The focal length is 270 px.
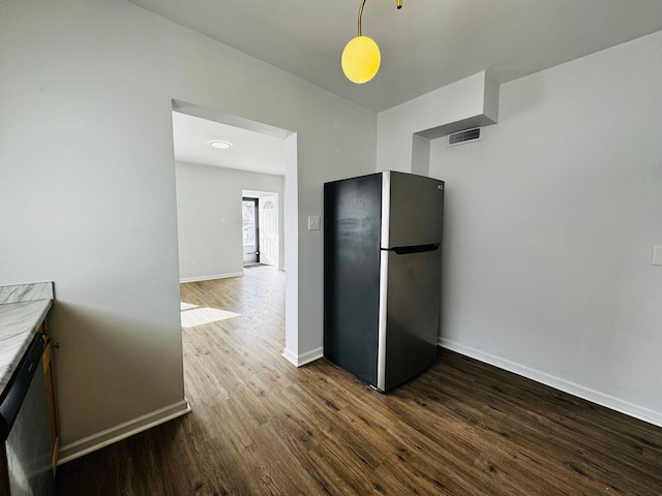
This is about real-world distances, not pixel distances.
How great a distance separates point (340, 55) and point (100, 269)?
207cm

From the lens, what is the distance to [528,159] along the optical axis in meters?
2.17

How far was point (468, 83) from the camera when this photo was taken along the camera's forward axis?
2.18 meters

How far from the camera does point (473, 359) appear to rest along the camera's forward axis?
2553 millimetres

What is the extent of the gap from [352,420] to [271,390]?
0.67m

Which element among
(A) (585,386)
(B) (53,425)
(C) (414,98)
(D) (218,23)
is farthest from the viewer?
(C) (414,98)

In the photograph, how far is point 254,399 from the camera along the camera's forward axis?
1929mm

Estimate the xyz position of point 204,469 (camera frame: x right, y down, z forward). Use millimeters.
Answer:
(-660, 1156, 1381)

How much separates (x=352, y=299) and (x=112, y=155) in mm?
1822

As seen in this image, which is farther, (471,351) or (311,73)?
(471,351)

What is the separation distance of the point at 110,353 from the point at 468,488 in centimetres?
201

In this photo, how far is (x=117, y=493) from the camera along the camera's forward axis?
125 centimetres

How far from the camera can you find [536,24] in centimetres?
161

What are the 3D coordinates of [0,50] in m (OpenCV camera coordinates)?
(-1.48, -0.89, 1.19)

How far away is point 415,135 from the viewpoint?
2.62 m

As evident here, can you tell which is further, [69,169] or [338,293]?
[338,293]

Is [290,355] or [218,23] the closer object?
[218,23]

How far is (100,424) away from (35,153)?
148 centimetres

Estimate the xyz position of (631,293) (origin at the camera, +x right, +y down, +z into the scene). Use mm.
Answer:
(2042, 313, 1801)

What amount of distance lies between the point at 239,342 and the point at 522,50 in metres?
3.46

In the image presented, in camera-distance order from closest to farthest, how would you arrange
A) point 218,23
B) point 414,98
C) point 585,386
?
point 218,23
point 585,386
point 414,98

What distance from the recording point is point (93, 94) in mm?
1394

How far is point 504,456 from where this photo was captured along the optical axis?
1477 mm
